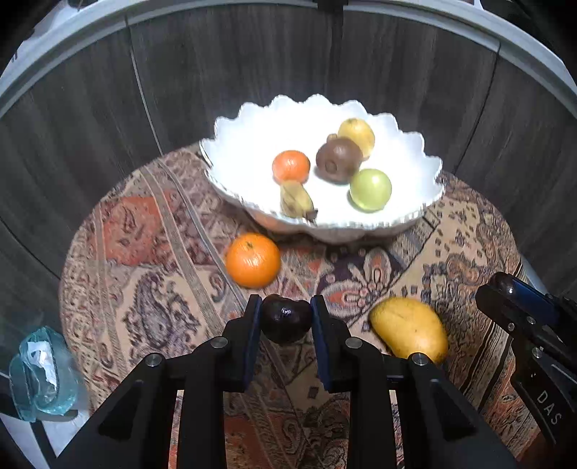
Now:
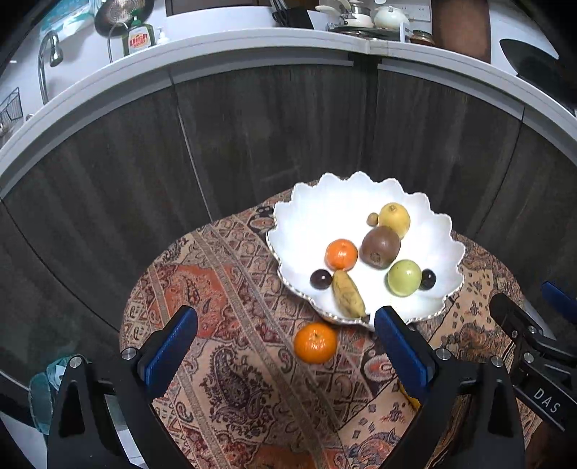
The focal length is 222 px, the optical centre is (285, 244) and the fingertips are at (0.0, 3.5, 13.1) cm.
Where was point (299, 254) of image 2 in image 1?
[242, 167]
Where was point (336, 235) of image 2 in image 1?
[286, 148]
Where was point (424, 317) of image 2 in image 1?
[397, 220]
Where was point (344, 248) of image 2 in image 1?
[293, 156]
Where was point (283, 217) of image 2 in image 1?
[225, 130]
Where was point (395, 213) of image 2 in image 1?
[356, 126]
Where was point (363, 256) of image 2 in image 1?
[318, 169]
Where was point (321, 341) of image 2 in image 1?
[256, 253]
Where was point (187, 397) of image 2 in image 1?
[109, 336]
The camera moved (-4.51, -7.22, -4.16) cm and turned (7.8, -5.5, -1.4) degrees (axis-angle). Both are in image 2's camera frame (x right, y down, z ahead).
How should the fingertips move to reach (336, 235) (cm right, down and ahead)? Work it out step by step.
Match in image 1: (286, 148)
Lens distortion: small
Corrected for the turn = (286, 148) rotated by (-7.8, 5.5, 1.4) degrees = (309, 182)
Parallax in y = 182 - 235 = -53 px
Pixels from centre = 182 - 244 = -62 px
Depth = (focal length * move down - pixels from centre * move ahead) / parallax = (222 * (-7.22) - (-62) * (-4.16)) / (-53) = (-1602.84 - 257.92) / (-53) = -1860.76 / (-53) = 35.1 cm
Right of the camera: about 8.2 cm
Down from the camera: about -1.6 cm
Offset = (right, down, depth) - fingertips = (8.2, -1.6, 35.1) - (0.0, 3.5, 13.1) = (8.2, -5.1, 22.0) cm
Between the fingers? no
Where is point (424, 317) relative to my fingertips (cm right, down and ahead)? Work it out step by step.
Match in image 1: (397, 220)
Lens distortion: too large to triangulate
Estimated depth: about 19.2 cm
Right of the camera: about 14.7 cm
Down from the camera: about 7.7 cm
Offset = (right, down, depth) - fingertips = (14.7, 7.7, 19.2) - (0.0, 3.5, 13.1) = (14.7, 4.2, 6.1) cm
Between the fingers? no
